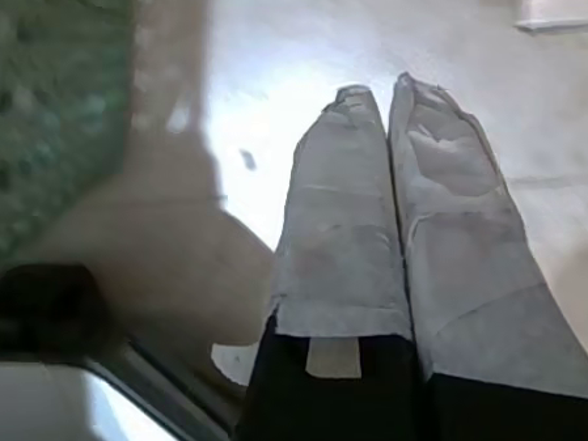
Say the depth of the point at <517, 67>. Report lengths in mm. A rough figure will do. Around 683 mm.
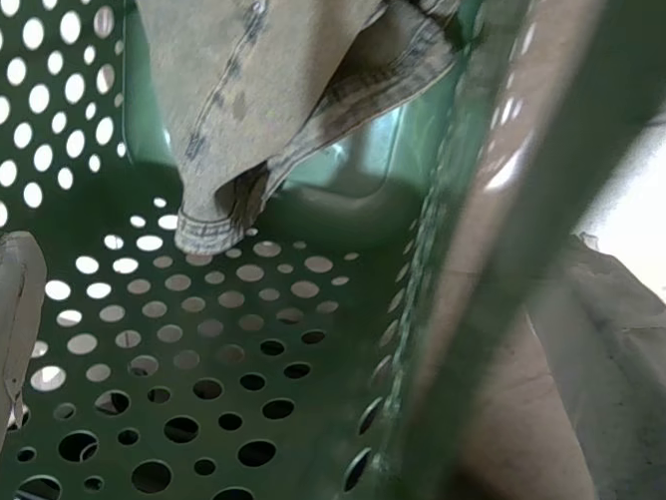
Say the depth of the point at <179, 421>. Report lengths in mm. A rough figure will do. Around 310 mm.
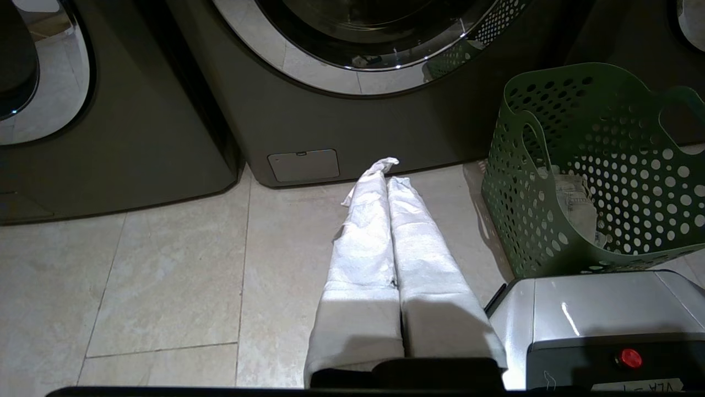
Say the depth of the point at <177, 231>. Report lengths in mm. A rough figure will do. Around 931 mm.
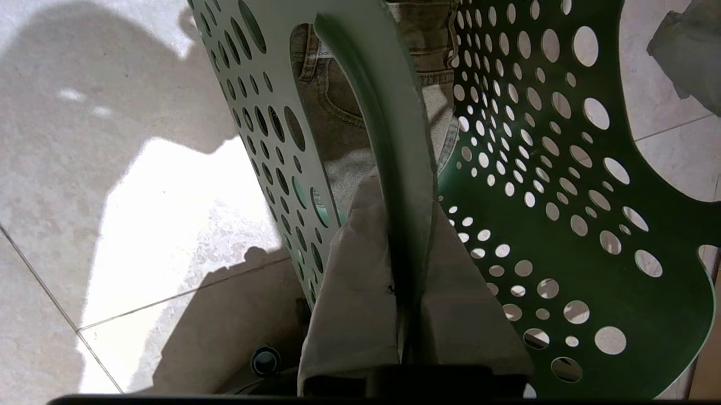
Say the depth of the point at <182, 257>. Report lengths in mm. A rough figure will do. Around 458 mm.
